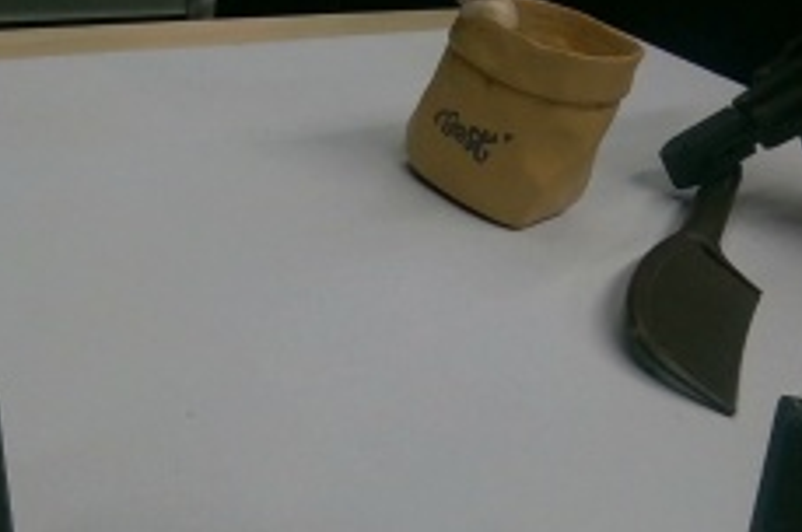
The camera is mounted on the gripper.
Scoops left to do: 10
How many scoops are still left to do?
There are 10 scoops left to do.

Depth of the thing @ (688,309) from the viewer, in inches? Number only.
11.5

How long is the tan pouch @ (523,117) in reality, in inches? Number only.
4.0

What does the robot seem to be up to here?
It seems to be handling a dark, scoop-shaped tool on a pale tabletop.

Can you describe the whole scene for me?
A tan, pouch-like container with a folded rim and dark lettering sits on a pale tabletop. To its right is a dark tool with a broad, shovel-like end, touching or close to a dark mechanical-looking part. The background beyond the table is mostly dark.

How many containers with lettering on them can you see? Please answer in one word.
One

